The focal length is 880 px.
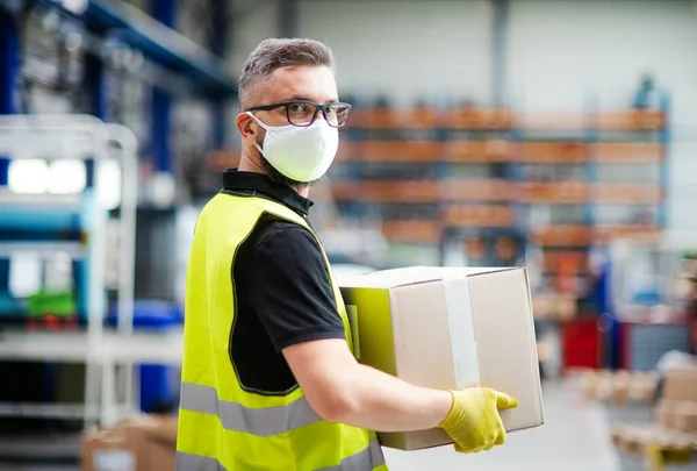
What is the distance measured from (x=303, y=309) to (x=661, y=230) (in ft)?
44.3

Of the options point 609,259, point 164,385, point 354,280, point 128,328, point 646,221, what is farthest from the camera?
point 646,221

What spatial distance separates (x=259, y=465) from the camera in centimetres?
151

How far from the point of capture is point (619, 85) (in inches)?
612

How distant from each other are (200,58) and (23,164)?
16.5ft

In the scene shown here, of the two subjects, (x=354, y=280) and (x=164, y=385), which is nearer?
(x=354, y=280)

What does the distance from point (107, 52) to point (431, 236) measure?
255 inches

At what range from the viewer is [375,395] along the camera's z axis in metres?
1.41

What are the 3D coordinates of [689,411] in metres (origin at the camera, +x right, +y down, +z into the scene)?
(1.80, 0.93, 4.68)

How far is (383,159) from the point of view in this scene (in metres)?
14.8

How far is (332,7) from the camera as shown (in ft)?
54.2

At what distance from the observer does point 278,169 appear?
165 centimetres

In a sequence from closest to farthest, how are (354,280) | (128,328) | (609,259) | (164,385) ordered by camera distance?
(354,280) → (128,328) → (164,385) → (609,259)

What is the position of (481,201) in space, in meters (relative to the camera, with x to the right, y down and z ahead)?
(2.18, -0.55, 14.51)

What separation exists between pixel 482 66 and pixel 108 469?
12.9 meters

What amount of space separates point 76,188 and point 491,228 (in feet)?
27.5

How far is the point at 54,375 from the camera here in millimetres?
7172

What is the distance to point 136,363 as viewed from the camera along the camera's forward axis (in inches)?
282

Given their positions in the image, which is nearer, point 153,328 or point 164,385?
point 153,328

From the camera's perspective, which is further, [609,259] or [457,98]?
[457,98]

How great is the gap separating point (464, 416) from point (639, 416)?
7054 mm

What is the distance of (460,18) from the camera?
16.2 meters

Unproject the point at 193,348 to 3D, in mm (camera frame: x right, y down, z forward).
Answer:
(-295, 214, 1679)
